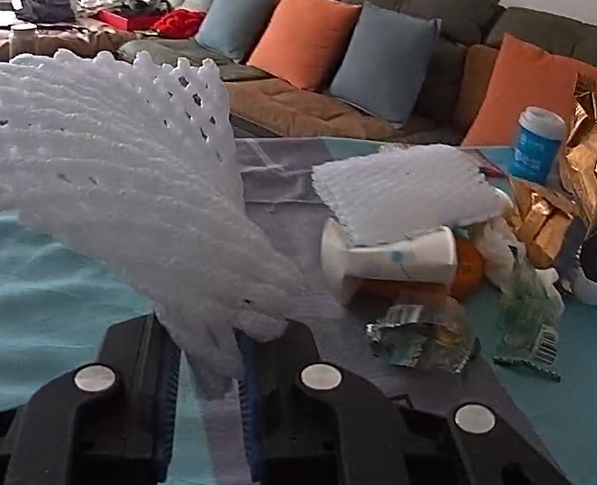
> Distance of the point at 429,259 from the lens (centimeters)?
About 25cm from the camera.
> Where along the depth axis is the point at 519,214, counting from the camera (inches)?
About 13in.
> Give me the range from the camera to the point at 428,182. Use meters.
I'd estimate 0.31m.
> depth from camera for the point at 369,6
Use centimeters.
Roughly 173cm.
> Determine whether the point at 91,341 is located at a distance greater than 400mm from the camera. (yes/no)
No.
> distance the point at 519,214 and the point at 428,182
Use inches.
approx 3in
